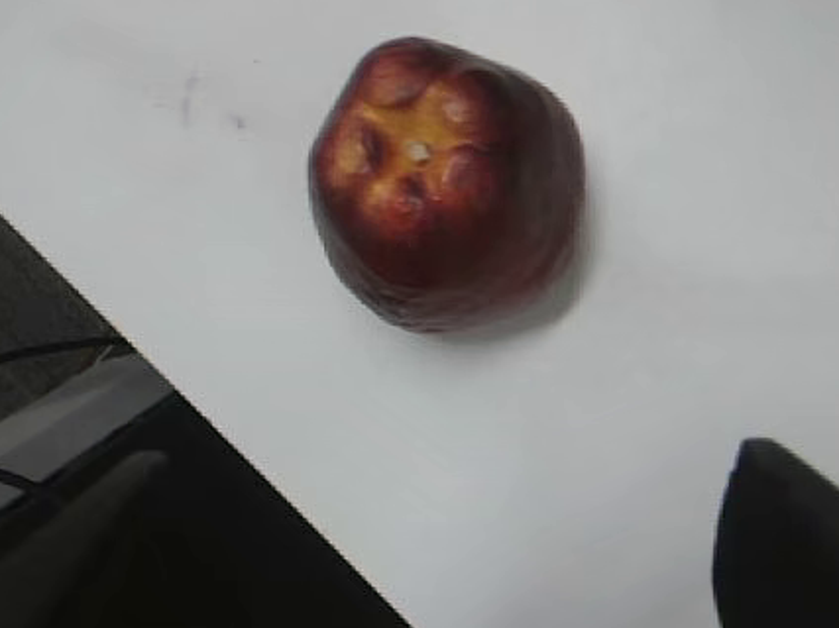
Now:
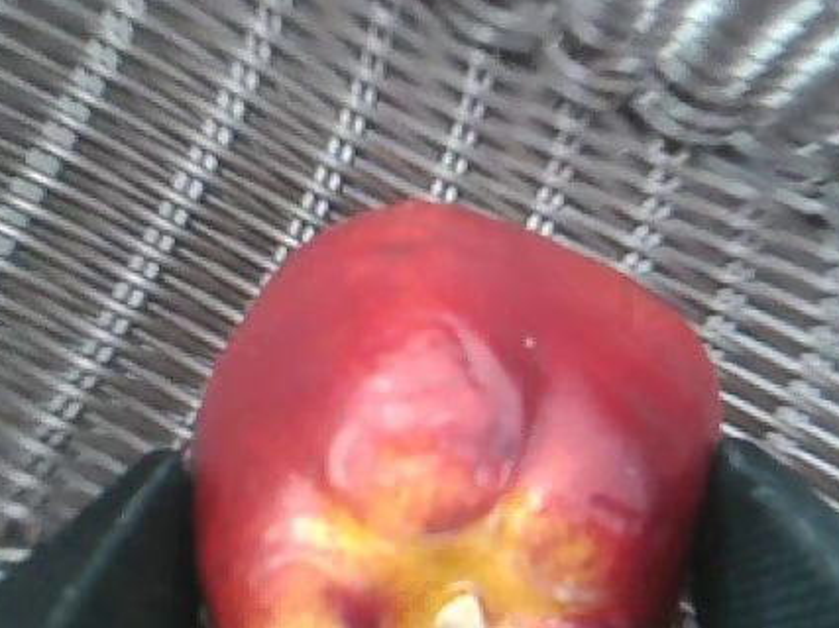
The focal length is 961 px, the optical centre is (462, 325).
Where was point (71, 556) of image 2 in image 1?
on the gripper
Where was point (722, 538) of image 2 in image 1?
on the gripper
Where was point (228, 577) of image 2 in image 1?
moved
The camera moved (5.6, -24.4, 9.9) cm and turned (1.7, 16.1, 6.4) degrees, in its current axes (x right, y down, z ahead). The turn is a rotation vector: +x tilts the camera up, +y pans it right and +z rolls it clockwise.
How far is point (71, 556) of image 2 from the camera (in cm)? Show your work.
Same point in image 1: it moves with the camera, so can't triangulate
Estimated depth ≈ 9.3 cm
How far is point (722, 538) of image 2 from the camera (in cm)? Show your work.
Same point in image 1: it moves with the camera, so can't triangulate
Estimated depth ≈ 11.1 cm
